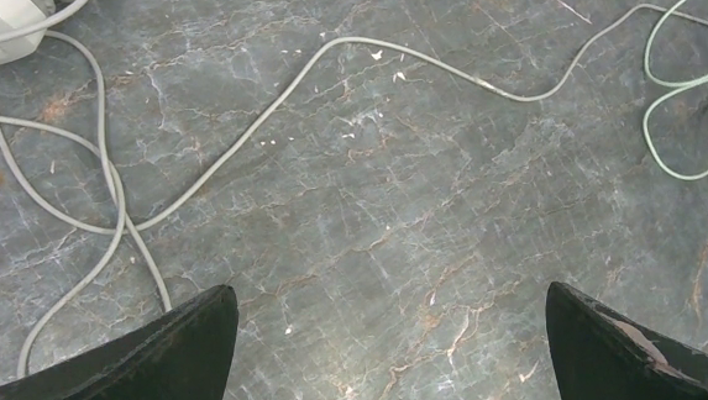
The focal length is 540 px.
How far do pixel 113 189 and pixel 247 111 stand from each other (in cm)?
10.5

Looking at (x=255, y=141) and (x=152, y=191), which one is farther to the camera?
(x=255, y=141)

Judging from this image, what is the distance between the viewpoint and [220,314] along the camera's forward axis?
0.14 meters

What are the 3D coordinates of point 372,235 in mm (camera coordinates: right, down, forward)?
(14, 26, 396)

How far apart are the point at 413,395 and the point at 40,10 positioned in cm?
32.5

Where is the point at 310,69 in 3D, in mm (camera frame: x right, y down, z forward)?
(-32, -98, 415)

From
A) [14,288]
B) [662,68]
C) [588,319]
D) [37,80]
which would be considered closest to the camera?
[588,319]

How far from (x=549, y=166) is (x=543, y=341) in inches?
6.15

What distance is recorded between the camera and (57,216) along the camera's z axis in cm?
33.0

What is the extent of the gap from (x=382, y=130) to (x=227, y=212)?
0.14 metres

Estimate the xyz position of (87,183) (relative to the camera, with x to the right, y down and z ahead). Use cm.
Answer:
(-16.3, -1.0, 34.1)

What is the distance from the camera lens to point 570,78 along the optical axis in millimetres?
508

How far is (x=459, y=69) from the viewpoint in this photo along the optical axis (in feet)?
1.52

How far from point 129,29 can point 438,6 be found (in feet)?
0.82

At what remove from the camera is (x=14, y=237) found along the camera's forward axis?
320 millimetres

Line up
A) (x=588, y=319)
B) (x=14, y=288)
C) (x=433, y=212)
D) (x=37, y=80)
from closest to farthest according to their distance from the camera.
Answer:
(x=588, y=319) → (x=14, y=288) → (x=37, y=80) → (x=433, y=212)

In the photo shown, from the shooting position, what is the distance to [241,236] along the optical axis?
364 mm

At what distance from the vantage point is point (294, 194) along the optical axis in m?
0.38

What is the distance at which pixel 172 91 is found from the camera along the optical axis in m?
0.37

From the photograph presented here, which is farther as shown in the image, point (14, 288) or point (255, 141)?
point (255, 141)

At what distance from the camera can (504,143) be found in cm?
46.0

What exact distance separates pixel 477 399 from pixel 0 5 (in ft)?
1.24

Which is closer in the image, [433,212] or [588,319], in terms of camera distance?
[588,319]
